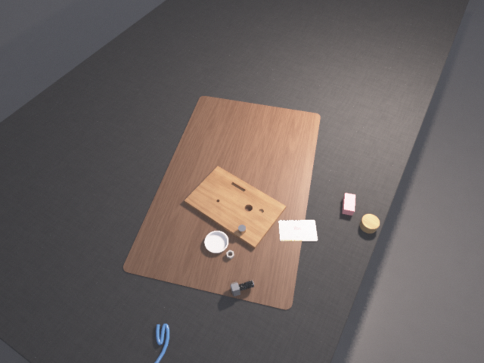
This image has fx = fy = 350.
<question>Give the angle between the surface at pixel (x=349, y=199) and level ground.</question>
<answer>Around 0°</answer>
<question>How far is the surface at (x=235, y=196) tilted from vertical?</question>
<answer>Around 90°</answer>
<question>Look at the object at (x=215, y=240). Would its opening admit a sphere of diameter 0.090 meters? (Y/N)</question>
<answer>N</answer>
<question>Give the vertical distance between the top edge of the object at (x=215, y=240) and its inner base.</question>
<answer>Around 0.007 meters</answer>
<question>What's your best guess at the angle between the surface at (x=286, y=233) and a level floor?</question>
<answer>Around 0°</answer>
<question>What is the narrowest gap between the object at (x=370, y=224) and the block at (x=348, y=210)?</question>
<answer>Around 0.022 meters</answer>
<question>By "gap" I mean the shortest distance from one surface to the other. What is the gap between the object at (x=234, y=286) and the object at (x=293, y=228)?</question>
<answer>Around 0.118 meters</answer>
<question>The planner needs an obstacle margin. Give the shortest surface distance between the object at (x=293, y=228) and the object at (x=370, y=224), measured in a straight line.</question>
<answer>Around 0.104 meters</answer>
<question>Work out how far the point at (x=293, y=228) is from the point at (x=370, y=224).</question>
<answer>Around 0.174 meters</answer>
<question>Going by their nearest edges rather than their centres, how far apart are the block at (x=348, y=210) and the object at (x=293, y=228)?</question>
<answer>Around 0.072 meters</answer>
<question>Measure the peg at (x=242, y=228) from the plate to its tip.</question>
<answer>Around 0.013 meters</answer>
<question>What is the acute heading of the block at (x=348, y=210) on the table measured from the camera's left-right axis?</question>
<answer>Around 77°</answer>
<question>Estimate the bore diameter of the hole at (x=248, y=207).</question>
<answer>Around 0.020 meters</answer>
